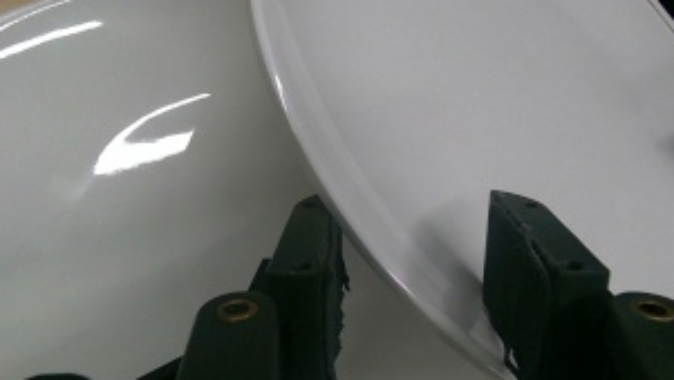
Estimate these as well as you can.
**Question:** From where the camera is, is the surface at [417, 204] the more distant one compared to the surface at [274, 318]?
[A] No
[B] Yes
**Answer:** B

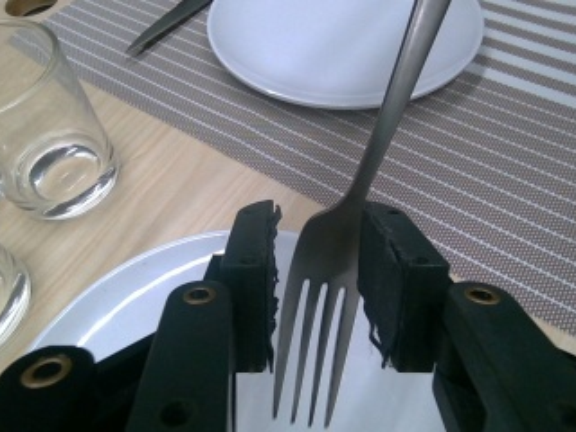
**Question:** From where the camera is, is the surface at [96, 351] the more distant one compared to the surface at [11, 74]?
[A] No
[B] Yes
**Answer:** A

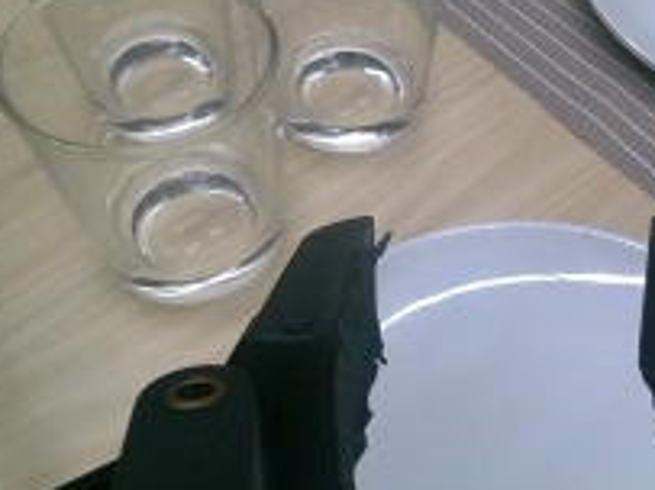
**Question:** From where the camera is, is the surface at [182, 391] the more distant one compared to the surface at [175, 8]?
[A] Yes
[B] No
**Answer:** B

